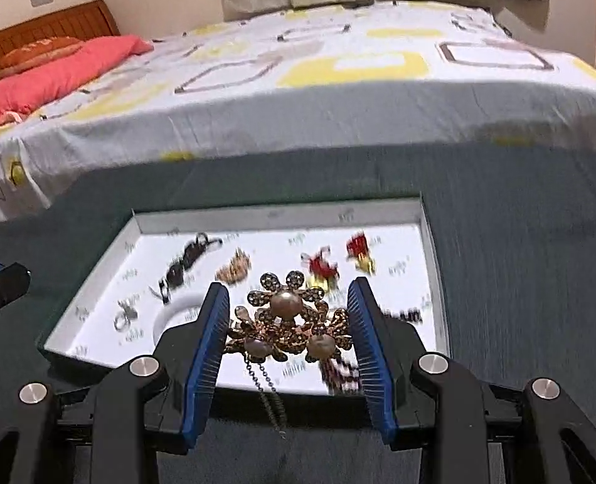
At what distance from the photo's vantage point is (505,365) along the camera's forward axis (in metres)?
0.238

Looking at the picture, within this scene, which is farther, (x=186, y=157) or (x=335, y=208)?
(x=186, y=157)

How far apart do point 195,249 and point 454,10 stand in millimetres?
1508

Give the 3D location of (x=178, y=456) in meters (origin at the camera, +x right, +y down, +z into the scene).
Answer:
(-0.080, 0.150, 0.226)

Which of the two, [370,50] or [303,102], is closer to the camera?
[303,102]

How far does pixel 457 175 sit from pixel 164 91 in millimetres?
661

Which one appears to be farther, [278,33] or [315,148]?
[278,33]

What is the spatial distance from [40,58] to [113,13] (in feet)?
3.356

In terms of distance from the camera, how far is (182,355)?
88 mm

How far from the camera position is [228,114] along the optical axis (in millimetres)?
620

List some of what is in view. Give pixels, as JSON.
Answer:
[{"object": "thin chain", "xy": [267, 389]}]

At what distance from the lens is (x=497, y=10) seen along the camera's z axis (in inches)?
57.54

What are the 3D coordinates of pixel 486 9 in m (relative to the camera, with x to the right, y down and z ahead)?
(0.946, -1.111, 1.471)

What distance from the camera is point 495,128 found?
0.511 m

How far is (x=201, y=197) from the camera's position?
52.8 centimetres

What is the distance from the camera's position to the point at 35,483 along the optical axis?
0.148 feet

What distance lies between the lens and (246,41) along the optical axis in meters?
1.141

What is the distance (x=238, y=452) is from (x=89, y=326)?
202 millimetres
